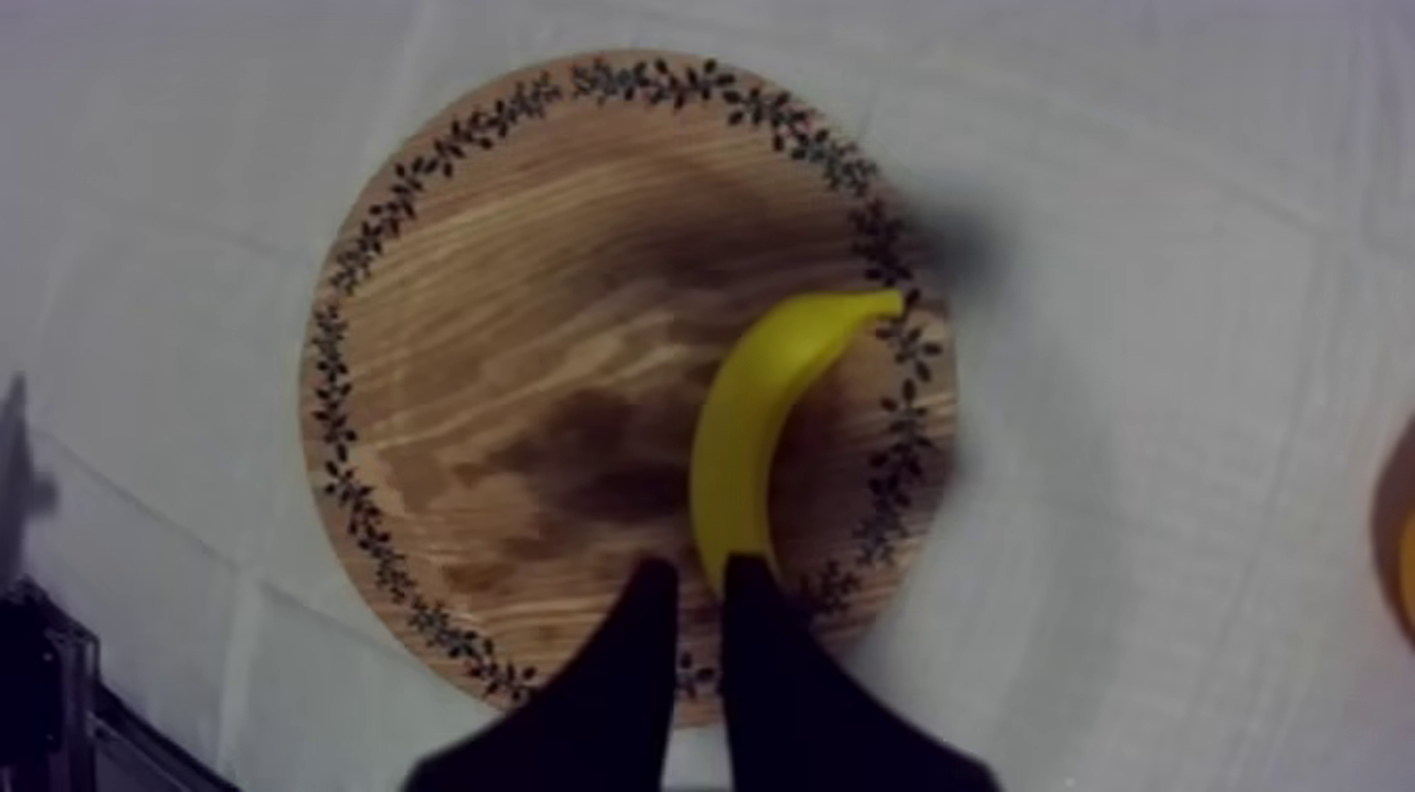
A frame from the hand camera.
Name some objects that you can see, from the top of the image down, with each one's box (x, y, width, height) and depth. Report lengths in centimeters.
1. round wooden board: [301, 51, 653, 674]; 35.6 cm
2. yellow banana: [691, 291, 212, 303]; 30.9 cm

